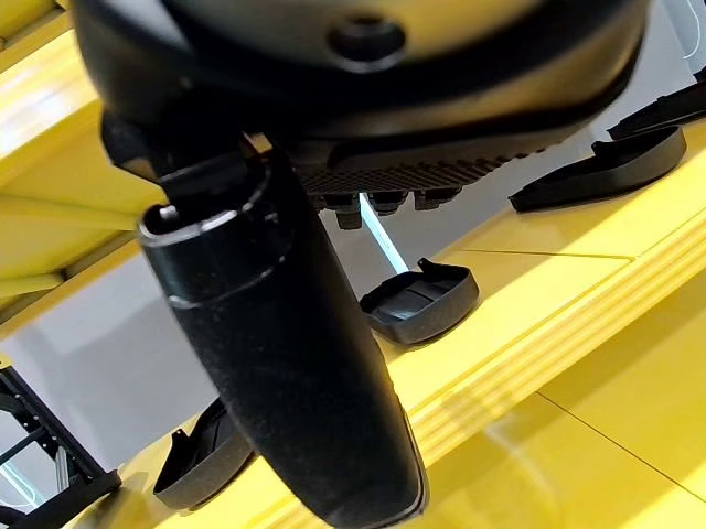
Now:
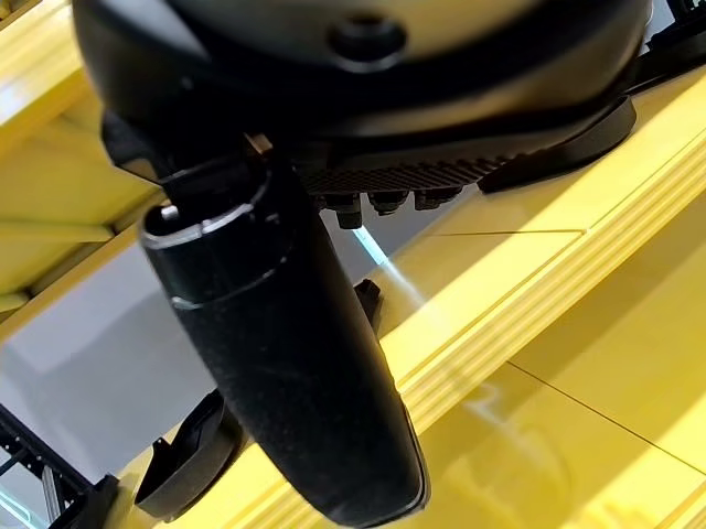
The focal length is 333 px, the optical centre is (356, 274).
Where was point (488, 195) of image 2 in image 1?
[522, 214]
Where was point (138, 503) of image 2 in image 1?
[157, 492]
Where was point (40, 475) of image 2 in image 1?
[54, 455]
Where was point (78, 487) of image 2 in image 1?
[90, 471]
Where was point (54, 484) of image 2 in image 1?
[67, 465]
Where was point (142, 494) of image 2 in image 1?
[162, 484]
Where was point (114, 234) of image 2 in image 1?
hidden
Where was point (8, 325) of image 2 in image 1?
[38, 305]
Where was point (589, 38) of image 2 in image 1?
on the gripper
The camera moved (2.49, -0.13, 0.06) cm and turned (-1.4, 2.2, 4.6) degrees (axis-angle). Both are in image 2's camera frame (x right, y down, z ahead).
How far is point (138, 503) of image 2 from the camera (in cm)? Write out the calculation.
Same point in image 1: (157, 492)
Lens distortion: small
With the camera's turn undone = (157, 492) rotated by (1.4, -2.2, -4.6) degrees = (161, 501)
Disparity in x = 161 - 138 = 23 px
Pixels from centre = 161 - 356 = -195 px
Depth = (focal length · move right - pixels from centre · move ahead) / disparity = (333 · 2.49 - (-195) · 0.06) / 23 = (829.17 - (-11.7)) / 23 = 840.87 / 23 = 36.6 cm
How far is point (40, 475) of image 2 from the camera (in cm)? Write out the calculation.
Same point in image 1: (54, 455)
Lens distortion: too large to triangulate
Depth ≈ 67.9 cm
